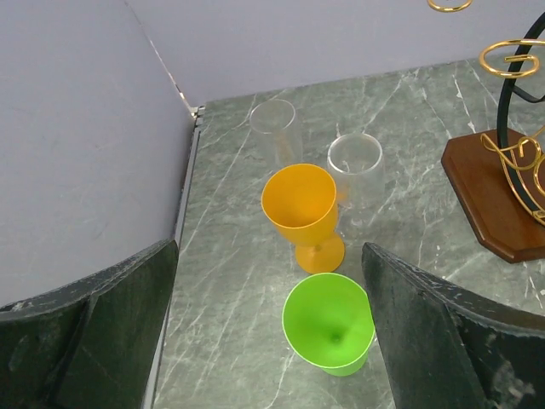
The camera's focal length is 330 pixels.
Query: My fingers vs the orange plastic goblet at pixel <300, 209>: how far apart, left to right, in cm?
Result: right by 3.3
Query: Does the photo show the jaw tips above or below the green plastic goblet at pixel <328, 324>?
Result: above
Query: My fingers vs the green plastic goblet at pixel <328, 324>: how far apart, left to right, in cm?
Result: right by 6.3
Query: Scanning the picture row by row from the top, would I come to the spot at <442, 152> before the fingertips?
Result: yes
